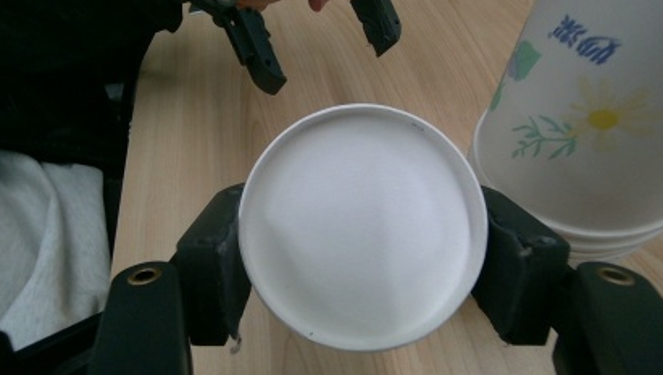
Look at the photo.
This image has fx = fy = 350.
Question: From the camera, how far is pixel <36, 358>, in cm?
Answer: 20.6

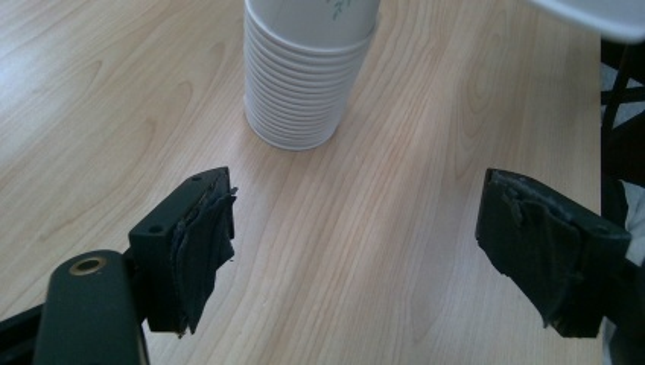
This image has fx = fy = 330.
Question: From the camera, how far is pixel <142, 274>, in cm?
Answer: 6.6

